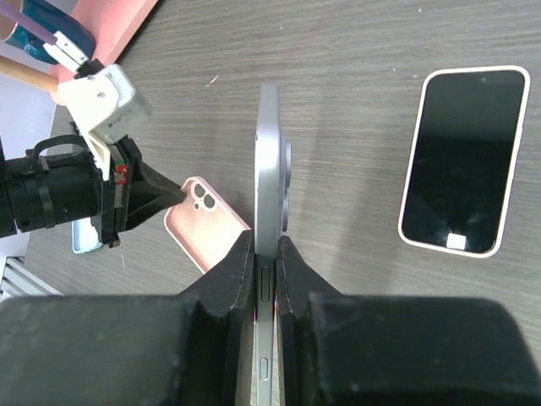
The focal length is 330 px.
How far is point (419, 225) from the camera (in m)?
0.275
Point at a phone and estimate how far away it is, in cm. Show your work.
Pixel: (472, 107)
Edge pixels: (446, 251), (479, 68)
Size in pixels = sqrt((479 - 446)^2 + (251 - 68)^2) = 186 px
True size ≈ 15.3 cm
Distance from the camera = focal length * true size / size in pixels = 330 * 15.3 / 186 = 27.1 cm
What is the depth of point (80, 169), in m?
0.261
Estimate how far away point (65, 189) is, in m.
0.252
